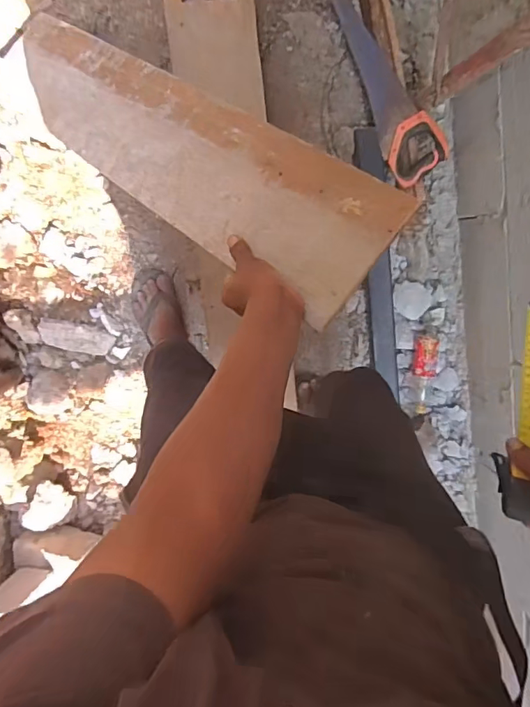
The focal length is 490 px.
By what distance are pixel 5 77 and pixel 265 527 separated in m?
1.069

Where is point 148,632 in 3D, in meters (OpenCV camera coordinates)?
(-0.057, 0.133, 0.245)

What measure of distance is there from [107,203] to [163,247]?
0.521 ft

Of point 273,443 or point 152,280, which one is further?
point 152,280

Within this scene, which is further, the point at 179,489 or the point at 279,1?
the point at 279,1

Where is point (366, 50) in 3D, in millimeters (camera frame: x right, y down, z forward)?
(219, -655, 1017)

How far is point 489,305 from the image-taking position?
1.064 m

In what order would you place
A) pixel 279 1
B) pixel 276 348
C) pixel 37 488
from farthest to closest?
pixel 37 488
pixel 279 1
pixel 276 348

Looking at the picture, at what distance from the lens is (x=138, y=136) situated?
2.265ft

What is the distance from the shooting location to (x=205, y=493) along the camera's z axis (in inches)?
13.69

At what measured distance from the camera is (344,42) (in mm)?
1025

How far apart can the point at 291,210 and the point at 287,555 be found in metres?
0.377

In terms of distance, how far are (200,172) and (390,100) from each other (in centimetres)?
62.2

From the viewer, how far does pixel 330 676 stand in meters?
0.291

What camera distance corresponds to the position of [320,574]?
0.383 metres

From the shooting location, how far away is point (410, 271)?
116.8 centimetres

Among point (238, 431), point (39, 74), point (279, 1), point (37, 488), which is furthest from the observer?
point (37, 488)

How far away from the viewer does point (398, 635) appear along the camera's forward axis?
1.103 feet

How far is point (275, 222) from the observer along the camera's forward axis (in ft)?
1.922

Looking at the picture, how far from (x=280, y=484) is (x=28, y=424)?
2.600ft

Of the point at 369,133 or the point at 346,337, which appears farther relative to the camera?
the point at 346,337

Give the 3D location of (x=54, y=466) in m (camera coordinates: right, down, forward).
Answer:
(-0.513, 0.273, 1.197)

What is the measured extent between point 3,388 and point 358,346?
87.1 cm
